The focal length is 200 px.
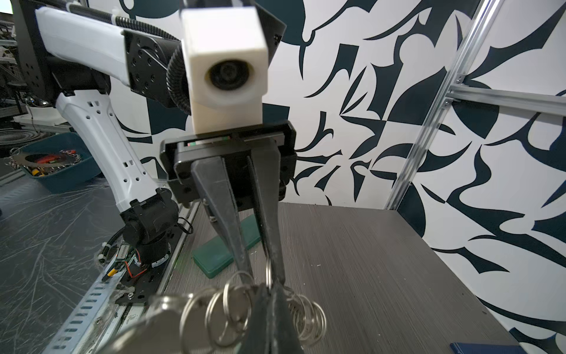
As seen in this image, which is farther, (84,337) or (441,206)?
(441,206)

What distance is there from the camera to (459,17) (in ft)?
1.768

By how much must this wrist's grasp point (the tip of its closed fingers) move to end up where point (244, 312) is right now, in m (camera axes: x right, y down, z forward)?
(-0.012, 0.012, 0.005)

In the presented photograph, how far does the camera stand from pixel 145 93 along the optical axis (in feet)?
0.805

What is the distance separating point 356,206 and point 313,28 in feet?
1.983

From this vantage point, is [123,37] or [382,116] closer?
[123,37]

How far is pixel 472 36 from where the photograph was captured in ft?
1.791

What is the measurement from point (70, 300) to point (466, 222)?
2.998ft

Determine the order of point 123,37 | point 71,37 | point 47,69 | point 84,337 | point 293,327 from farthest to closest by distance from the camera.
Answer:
point 84,337 → point 47,69 → point 71,37 → point 123,37 → point 293,327

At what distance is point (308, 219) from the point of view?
63.1cm

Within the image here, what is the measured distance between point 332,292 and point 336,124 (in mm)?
472

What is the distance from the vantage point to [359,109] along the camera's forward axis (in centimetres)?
64.3

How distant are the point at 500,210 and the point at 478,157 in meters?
0.134

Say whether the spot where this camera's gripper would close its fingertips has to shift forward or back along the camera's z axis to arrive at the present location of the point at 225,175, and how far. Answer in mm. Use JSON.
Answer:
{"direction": "forward", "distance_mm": 40}

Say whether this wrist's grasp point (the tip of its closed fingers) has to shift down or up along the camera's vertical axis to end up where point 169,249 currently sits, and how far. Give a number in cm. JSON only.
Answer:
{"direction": "down", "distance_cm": 9.8}

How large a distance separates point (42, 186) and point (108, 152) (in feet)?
1.570

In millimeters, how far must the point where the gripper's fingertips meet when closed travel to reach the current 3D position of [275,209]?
46

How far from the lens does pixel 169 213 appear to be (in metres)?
0.387

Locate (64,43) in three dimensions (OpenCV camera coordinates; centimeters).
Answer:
(-26.5, -16.5, 25.6)

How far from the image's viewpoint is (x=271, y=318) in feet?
0.240

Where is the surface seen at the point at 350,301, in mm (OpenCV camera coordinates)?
(169, 243, 419)

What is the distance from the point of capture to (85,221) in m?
0.500

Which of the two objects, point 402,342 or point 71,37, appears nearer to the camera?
point 71,37

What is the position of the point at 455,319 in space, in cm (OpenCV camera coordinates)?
(39.3, 27.7, 42.0)

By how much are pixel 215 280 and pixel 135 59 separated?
38.6 centimetres

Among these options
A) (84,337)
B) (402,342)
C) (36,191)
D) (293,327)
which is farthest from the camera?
(36,191)

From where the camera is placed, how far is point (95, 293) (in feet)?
1.192
